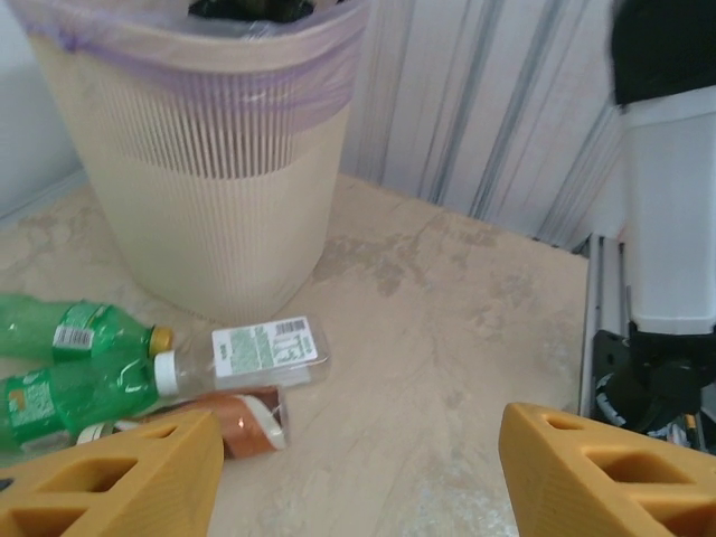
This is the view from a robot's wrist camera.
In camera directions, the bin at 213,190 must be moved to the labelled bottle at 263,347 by 2.4 centimetres right, 13.6 centimetres down and 7.5 centimetres forward.
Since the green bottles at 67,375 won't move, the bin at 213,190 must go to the left in the image to meet it.
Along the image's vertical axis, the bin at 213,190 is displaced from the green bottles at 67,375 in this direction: up.
